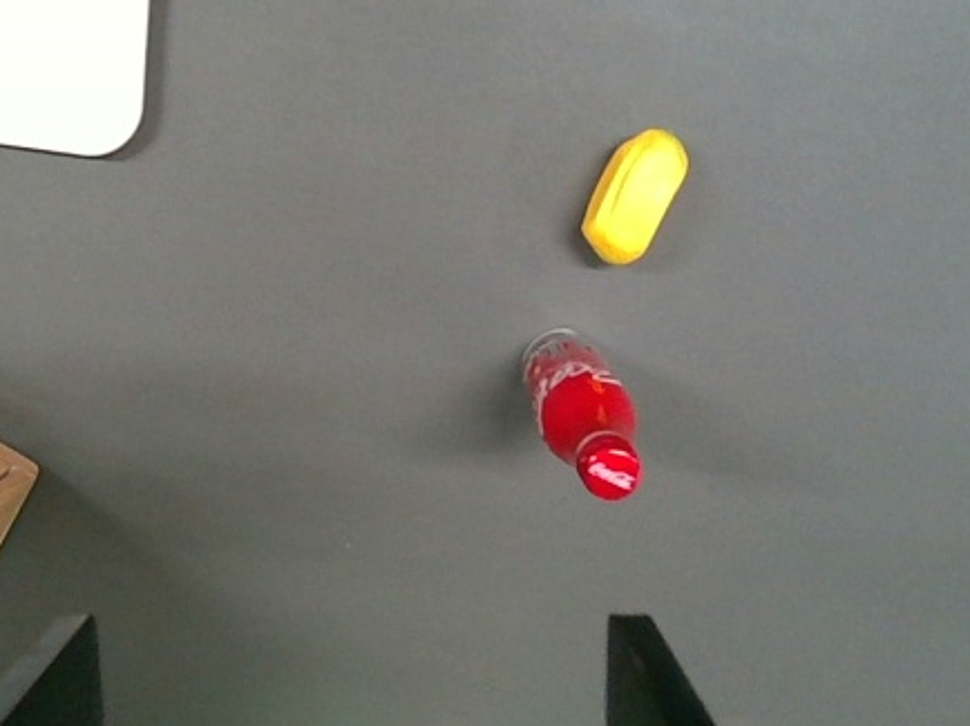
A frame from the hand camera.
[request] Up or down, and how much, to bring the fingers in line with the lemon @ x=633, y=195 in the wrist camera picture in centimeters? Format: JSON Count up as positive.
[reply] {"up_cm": 9.0}
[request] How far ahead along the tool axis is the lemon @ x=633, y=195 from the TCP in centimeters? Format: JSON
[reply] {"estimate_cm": 36.3}
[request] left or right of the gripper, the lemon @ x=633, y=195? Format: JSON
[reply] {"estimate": "right"}
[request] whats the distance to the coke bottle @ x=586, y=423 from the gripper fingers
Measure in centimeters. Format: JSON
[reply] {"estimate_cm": 29.8}
